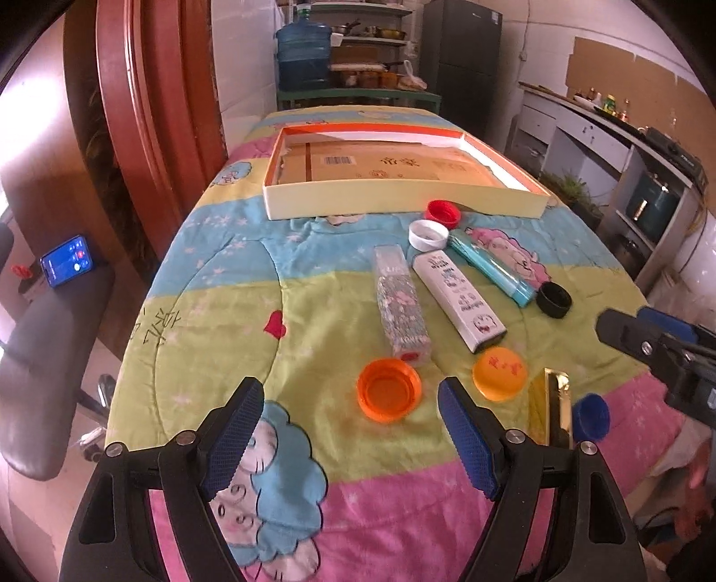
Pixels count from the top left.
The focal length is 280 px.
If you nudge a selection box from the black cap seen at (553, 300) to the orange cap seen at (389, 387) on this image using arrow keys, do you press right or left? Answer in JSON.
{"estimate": "left"}
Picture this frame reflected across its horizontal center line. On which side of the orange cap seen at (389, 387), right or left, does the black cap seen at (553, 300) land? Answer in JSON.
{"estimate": "right"}
